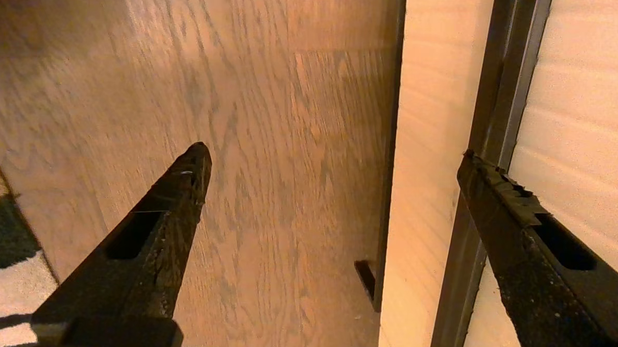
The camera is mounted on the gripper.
Operator: Determine whether the spot at pixel 263,250 is positioned farther from the camera than the spot at pixel 595,341.
(1) Yes
(2) No
Robot: (1)
Operator: Give me the range from the camera to the spot at pixel 84,309.
(1) 3.4 cm
(2) 6.0 cm
Robot: (2)
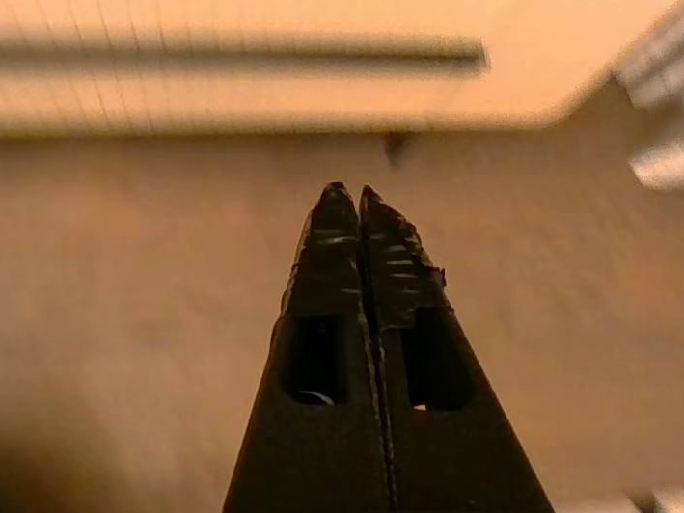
Operator: Give me the range from the camera to the spot at pixel 537,272.
(1) 126.0 cm
(2) 78.4 cm
(3) 48.8 cm
Robot: (2)
